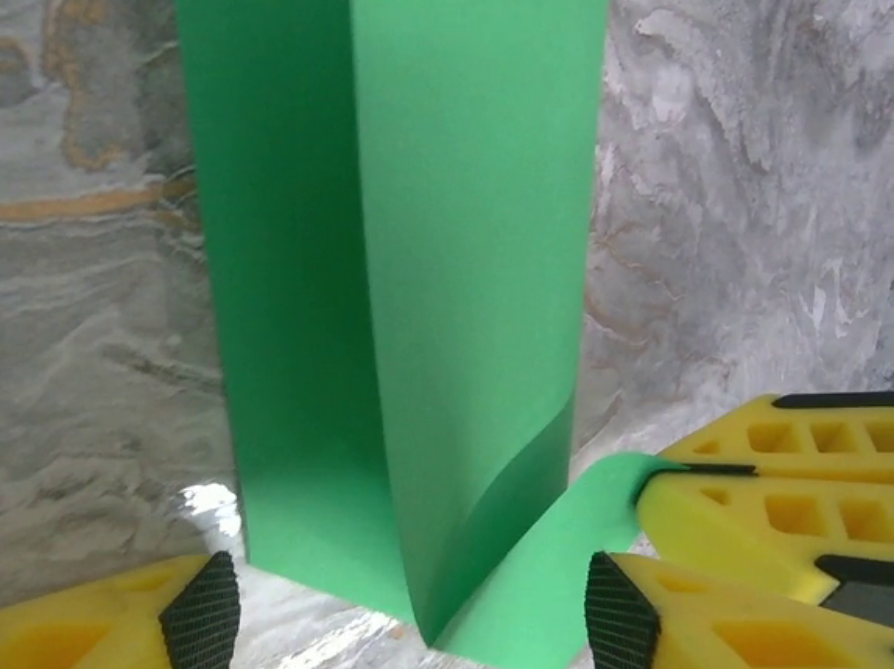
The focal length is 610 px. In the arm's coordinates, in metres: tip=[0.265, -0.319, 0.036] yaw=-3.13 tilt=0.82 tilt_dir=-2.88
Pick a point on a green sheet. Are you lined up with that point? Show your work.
Green sheet: pixel (393, 131)
Spot straight below the gripper: (326, 535)
Gap right in the image ≈ 0.011 m
Gap up in the image ≈ 0.068 m
Image right, in the arm's axes = (cos(yaw), sin(yaw)) = (cos(-3.13), sin(-3.13)) = (-1.000, -0.012)
Image up, in the arm's axes = (-sin(yaw), cos(yaw)) = (0.012, -1.000)
Move = gap right · image right + gap up · image up = 0.011 · (-1.000, -0.012) + 0.068 · (0.012, -1.000) = (-0.010, -0.068) m
Goal = tip + move = (0.265, -0.319) + (-0.010, -0.068) = (0.255, -0.387) m
Distance to move = √((-0.010)² + (-0.068)²) = 0.069 m
Lined up (within 0.02 m)? 0.069 ≥ 0.02, so no
